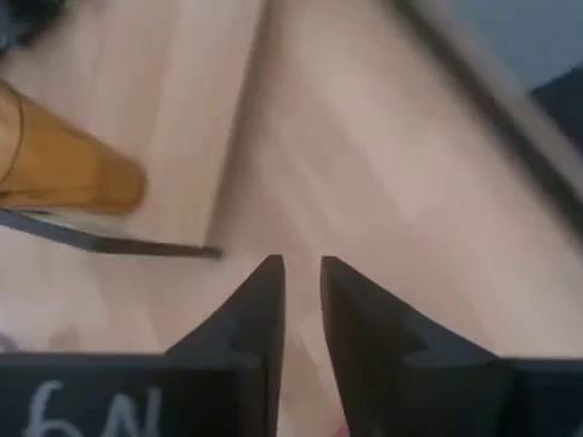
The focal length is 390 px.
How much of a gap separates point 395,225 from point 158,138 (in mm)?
252

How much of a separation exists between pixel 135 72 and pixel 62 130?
168 mm

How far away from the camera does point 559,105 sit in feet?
1.19

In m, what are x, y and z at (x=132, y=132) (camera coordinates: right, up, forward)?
(-0.170, 0.092, 0.412)

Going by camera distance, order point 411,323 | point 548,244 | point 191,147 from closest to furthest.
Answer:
1. point 411,323
2. point 548,244
3. point 191,147

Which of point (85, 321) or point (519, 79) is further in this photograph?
point (85, 321)

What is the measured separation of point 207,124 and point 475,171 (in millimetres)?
254

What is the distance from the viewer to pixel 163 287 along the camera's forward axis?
42.2 centimetres

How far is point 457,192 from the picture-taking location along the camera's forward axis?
0.37 metres

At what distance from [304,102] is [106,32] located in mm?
251

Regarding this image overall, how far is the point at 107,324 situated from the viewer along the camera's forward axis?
432 millimetres

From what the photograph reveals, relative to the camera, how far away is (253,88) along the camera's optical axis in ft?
1.42

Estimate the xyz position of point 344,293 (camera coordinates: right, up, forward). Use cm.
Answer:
(1.1, -1.6, 8.5)

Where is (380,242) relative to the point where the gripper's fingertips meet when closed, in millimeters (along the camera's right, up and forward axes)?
(80, -3, 266)

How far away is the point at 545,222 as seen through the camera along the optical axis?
34.6 cm

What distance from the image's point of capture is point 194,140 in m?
0.39

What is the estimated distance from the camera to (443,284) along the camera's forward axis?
35.7 cm

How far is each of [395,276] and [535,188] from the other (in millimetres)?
138

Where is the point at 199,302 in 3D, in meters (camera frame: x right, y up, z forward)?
(-0.097, -0.088, 0.409)

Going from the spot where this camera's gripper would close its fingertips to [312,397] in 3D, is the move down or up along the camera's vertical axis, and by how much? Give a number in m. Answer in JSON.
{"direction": "down", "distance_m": 0.147}

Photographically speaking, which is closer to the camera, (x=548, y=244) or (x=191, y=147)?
(x=548, y=244)

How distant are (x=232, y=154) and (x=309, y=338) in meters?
0.20

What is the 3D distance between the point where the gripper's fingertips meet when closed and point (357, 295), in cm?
2.8

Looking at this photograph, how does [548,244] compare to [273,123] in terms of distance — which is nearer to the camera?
[548,244]

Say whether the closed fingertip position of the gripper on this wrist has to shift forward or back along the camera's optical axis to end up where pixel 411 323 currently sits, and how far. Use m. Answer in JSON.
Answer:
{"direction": "back", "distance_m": 0.036}

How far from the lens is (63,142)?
0.935ft

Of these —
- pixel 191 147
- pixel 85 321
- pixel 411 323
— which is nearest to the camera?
pixel 411 323
